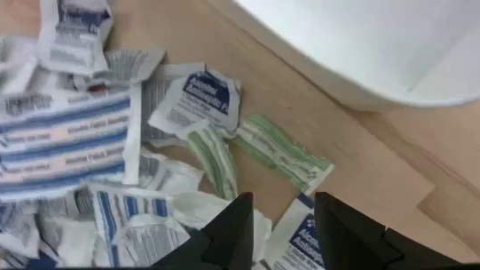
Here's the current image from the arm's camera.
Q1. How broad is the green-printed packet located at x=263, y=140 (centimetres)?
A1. 1.9 cm

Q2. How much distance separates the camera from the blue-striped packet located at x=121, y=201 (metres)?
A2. 0.151 m

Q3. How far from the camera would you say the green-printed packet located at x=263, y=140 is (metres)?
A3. 0.154 m

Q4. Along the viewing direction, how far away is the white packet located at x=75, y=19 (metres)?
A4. 0.175 m

